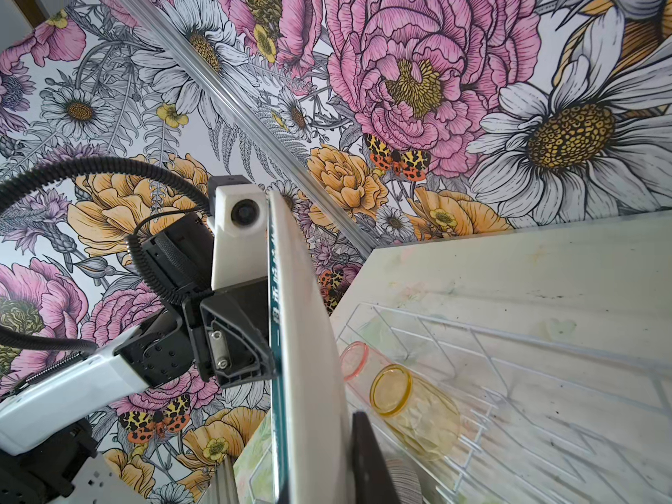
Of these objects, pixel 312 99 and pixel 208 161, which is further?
pixel 208 161

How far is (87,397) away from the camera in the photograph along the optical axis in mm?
300

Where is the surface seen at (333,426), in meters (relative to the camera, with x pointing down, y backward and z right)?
(0.043, -0.072, -0.001)

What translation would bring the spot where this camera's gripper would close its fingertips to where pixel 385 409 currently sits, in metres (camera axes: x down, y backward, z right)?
(0.120, -0.234, 0.059)

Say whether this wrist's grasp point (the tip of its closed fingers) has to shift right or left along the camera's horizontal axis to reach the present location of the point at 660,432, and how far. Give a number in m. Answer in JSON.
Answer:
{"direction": "right", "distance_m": 0.284}

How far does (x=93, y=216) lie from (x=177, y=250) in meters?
0.596

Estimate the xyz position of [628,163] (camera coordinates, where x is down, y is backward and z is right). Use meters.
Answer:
(-0.104, -0.361, 0.370)

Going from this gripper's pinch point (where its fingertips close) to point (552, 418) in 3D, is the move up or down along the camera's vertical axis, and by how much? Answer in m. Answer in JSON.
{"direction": "down", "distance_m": 0.114}

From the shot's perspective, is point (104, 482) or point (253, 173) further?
point (253, 173)

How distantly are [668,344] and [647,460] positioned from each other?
4.26 inches

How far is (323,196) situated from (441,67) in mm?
536

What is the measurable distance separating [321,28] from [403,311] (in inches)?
19.87

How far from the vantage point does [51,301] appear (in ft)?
2.071

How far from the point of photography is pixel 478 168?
50.1cm

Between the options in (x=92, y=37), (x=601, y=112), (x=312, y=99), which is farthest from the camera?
(x=92, y=37)

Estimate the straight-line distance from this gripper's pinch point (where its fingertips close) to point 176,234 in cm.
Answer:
24.2

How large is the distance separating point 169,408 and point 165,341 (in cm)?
58.6

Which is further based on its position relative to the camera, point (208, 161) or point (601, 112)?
point (208, 161)

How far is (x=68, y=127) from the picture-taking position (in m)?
0.665

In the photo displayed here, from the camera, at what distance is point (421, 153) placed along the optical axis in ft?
1.826

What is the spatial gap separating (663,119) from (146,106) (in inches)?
37.75

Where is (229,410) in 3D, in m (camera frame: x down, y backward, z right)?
(0.422, -0.780, -0.303)

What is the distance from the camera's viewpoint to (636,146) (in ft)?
1.128

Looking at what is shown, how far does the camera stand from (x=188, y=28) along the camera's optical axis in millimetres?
715

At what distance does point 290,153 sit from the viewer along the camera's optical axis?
0.857 m

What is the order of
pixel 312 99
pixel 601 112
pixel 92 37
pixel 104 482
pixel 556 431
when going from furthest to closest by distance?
pixel 92 37, pixel 312 99, pixel 104 482, pixel 601 112, pixel 556 431

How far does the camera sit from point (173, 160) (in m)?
0.754
